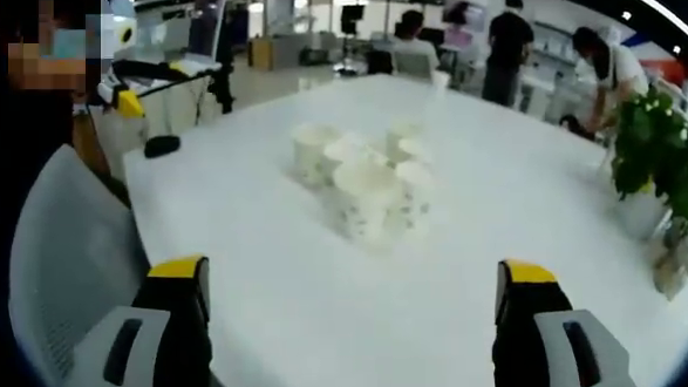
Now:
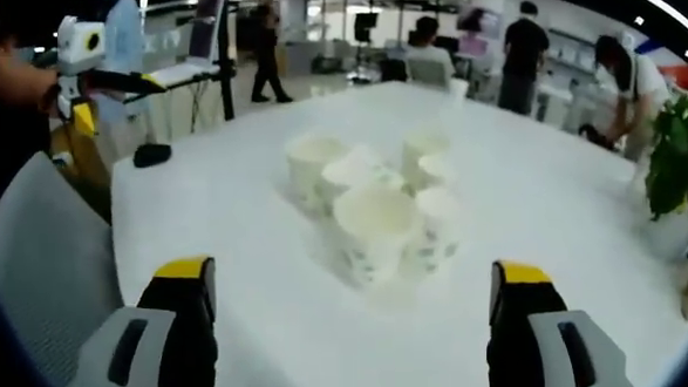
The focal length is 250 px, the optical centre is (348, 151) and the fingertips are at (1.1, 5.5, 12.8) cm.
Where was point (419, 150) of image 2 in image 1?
[399, 134]
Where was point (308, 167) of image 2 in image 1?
[310, 149]
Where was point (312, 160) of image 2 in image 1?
[313, 143]
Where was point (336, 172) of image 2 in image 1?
[334, 151]
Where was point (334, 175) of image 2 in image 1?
[333, 153]
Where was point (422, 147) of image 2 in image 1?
[403, 132]
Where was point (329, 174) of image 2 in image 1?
[329, 152]
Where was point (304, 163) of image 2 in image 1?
[306, 146]
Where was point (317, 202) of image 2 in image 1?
[317, 177]
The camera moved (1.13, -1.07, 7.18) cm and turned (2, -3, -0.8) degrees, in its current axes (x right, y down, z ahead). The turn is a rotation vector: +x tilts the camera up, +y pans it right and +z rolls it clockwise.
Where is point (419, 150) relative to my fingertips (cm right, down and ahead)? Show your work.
In image 1: (399, 134)
Lens distortion: small
With the camera's turn undone = (399, 134) rotated by (-2, 3, 0.8) degrees = (413, 143)
Disparity in y = 143 - 150 = -7 px, too small to triangulate
Depth by eye ~ 31.8 cm
Right of the camera ~ 9.2 cm
Down from the camera ~ -0.1 cm
Offset = (right, down, depth) - fingertips = (9.2, -0.1, 31.8) - (1.1, 5.5, 12.8) = (8.1, -5.6, 19.0) cm
Would the fingertips close on that exact spot? no
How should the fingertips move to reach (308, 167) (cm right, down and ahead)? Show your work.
In image 1: (310, 149)
Lens distortion: small
With the camera's turn undone = (310, 149) rotated by (-2, 3, 0.8) degrees = (323, 157)
Disparity in x = 323 - 308 = 15 px
Pixels from centre = 323 - 348 = -25 px
Depth = (focal length * move right - pixels from centre * move ahead) / disparity = (250 * 1.13 - (-25) * 7.18) / 15 = (282.5 - (-179.5)) / 15 = 462 / 15 = 30.8 cm
Right of the camera = (x - centre x) * depth / focal length = (308 - 348) * 30.8 / 250 = -4.9 cm
Down from the camera = (y - centre y) * depth / focal length = (167 - 151) * 30.8 / 250 = 2.0 cm
Offset = (right, down, depth) - fingertips = (-4.9, 2.0, 30.8) - (1.1, 5.5, 12.8) = (-6.0, -3.5, 18.0) cm
Would the fingertips close on that exact spot? no
